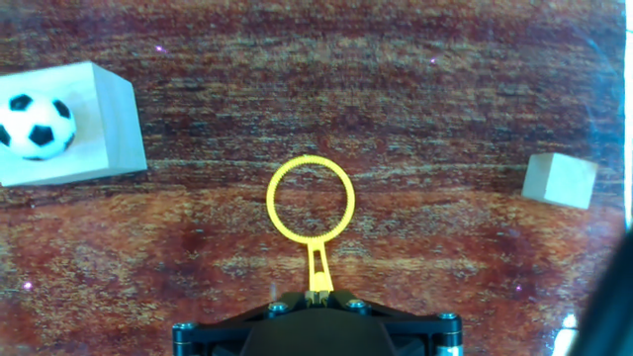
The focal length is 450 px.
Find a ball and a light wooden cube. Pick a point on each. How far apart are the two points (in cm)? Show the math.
Ball: pixel (38, 125), depth ~ 21.1 cm
Light wooden cube: pixel (561, 174), depth ~ 28.1 cm
Gap across the image ~ 28.4 cm
Depth gap = 28.1 - 21.1 = 7.0 cm
Total distance = sqrt(gap across the image**2 + depth gap**2) = sqrt(28.4**2 + 7.0**2) = 29.2 cm
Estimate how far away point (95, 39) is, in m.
0.30
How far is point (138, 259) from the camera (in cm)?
30.4
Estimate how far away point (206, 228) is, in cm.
30.5
